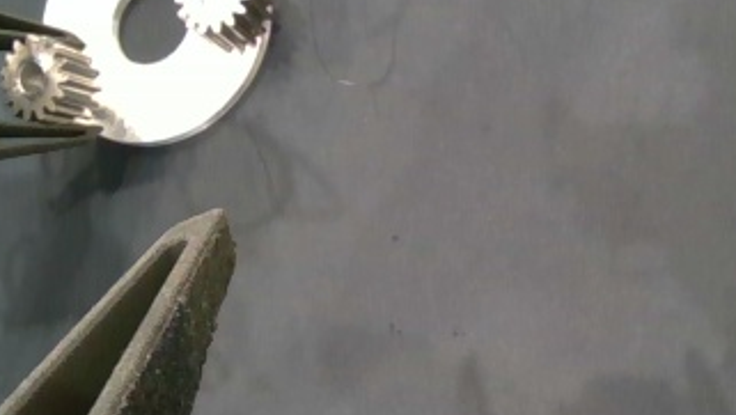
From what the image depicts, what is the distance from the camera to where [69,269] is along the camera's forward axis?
43.1 cm

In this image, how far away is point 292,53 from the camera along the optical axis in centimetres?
41.5

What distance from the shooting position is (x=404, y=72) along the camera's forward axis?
0.393 meters

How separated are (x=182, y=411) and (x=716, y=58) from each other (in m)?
0.324

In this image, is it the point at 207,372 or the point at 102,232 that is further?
the point at 102,232

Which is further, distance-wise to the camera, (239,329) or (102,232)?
(102,232)

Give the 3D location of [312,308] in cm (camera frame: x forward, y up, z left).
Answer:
(38.4, -5.2, 2.7)

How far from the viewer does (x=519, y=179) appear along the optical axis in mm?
364

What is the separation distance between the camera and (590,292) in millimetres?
343

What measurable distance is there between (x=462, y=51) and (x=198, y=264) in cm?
29.7

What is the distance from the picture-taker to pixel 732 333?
320 millimetres

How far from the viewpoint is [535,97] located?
36.9cm

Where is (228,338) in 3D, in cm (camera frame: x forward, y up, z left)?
(39.5, -6.9, 7.2)

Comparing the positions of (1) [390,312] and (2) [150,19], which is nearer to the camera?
(1) [390,312]

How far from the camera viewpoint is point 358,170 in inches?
15.38

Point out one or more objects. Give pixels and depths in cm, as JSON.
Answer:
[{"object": "disc", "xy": [202, 83], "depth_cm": 41.7}]

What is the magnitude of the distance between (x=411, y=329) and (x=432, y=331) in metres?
0.011

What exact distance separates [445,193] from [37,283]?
0.777ft
